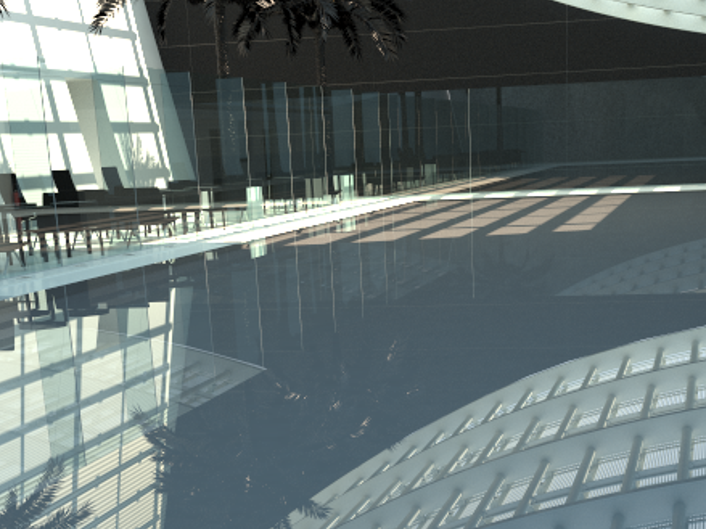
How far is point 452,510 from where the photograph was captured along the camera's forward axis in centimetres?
568

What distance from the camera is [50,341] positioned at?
12.0 metres

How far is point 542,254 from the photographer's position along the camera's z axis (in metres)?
18.6

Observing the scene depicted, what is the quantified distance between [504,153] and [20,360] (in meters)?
29.4

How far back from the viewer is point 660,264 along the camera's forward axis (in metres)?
16.4

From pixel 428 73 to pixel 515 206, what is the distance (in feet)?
31.8

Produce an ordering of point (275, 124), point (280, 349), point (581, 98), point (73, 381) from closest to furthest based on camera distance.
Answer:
1. point (73, 381)
2. point (280, 349)
3. point (275, 124)
4. point (581, 98)

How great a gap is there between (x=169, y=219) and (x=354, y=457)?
56.7ft

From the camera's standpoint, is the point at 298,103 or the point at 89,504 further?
the point at 298,103

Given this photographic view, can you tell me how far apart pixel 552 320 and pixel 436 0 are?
29.9 metres

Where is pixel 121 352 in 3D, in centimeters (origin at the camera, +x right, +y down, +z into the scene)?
(-178, 67, 1106)

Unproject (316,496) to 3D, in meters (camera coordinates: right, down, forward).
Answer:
(-0.16, 0.98, 6.05)

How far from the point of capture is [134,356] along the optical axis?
10837 millimetres

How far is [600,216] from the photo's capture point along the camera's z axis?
26.8m

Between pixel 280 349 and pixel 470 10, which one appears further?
pixel 470 10

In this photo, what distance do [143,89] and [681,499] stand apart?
1829 centimetres

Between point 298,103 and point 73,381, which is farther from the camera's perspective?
point 298,103

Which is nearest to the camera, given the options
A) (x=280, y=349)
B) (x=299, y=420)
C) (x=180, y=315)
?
(x=299, y=420)

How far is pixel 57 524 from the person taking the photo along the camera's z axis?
5.77 metres

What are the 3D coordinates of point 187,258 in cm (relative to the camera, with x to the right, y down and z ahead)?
(-239, -7, 2102)

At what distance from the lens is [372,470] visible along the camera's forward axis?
21.3 ft

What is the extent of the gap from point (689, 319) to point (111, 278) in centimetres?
867

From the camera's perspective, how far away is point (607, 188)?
38.7 metres
